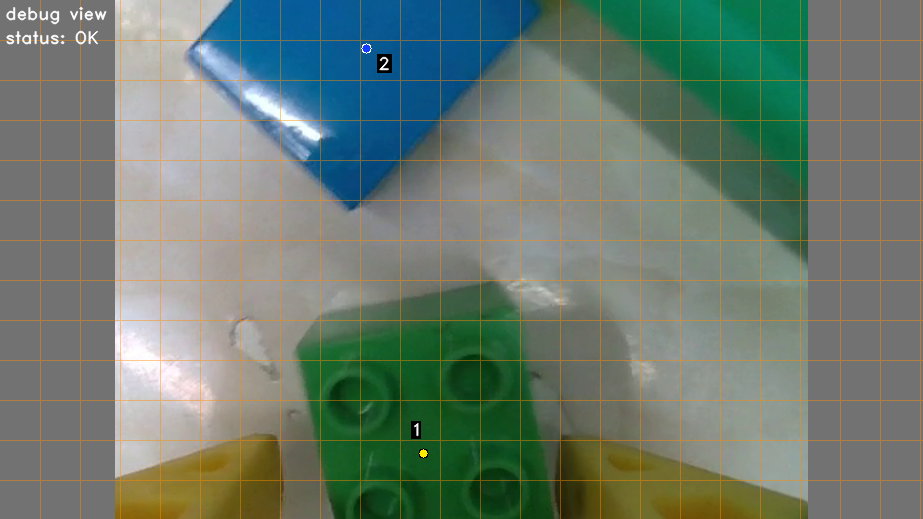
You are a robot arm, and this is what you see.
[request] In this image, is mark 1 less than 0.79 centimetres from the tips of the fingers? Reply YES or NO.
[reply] NO
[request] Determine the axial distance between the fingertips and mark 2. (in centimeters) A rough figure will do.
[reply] roughly 1 centimetre
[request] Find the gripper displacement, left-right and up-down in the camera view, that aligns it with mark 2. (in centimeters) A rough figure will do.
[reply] left: 1 centimetre / up: 6 centimetres
